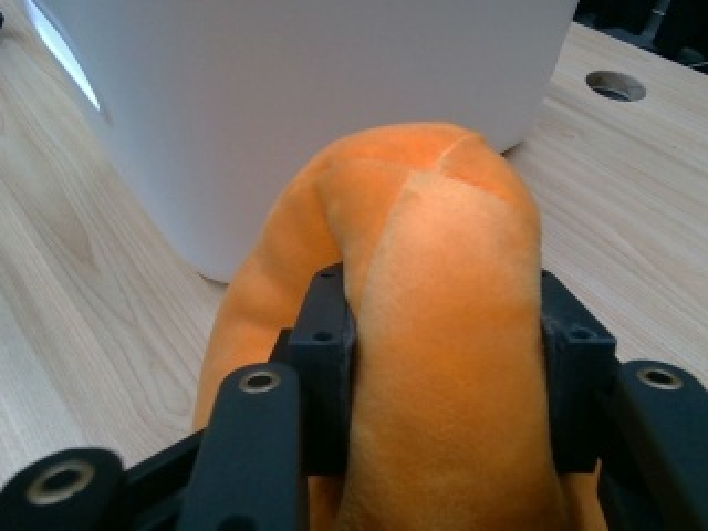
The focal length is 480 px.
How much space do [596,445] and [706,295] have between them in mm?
225

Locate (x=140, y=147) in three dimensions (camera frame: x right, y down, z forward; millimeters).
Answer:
(-77, -43, 180)

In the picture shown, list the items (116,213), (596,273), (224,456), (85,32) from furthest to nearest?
(116,213) > (596,273) > (85,32) > (224,456)

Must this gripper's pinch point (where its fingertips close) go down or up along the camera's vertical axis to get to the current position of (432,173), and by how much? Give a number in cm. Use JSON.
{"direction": "up", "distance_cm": 2.2}

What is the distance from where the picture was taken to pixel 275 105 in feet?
0.57

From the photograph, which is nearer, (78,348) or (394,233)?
(394,233)

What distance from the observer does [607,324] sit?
22.8 cm

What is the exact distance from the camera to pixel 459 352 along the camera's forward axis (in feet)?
0.23

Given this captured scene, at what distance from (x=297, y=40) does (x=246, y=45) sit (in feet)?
0.06

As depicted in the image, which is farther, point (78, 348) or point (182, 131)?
point (78, 348)

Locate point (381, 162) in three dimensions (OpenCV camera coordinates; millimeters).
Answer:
(5, -19, 87)

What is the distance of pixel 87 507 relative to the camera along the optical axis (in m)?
0.05

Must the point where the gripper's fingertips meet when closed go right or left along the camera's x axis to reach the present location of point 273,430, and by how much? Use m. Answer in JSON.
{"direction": "left", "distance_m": 0.027}

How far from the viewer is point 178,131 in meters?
0.17

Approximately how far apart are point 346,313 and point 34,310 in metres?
0.21

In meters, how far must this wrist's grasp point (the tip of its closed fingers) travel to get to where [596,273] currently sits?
0.18

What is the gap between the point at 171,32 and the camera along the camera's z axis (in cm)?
14.2

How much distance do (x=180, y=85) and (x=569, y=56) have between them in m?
0.38

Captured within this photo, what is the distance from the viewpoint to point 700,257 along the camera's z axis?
257mm

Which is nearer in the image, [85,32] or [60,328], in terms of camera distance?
[85,32]

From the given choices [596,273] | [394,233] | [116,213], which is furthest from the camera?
[116,213]

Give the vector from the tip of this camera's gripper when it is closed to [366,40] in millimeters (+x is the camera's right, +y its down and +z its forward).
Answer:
(-12, -90, 66)

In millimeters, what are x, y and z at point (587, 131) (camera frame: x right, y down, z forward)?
(169, -97, 336)

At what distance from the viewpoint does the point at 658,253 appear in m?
0.26

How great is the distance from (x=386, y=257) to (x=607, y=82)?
40.1 cm

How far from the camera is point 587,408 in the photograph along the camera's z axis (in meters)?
0.07

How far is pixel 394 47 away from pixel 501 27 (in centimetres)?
6.4
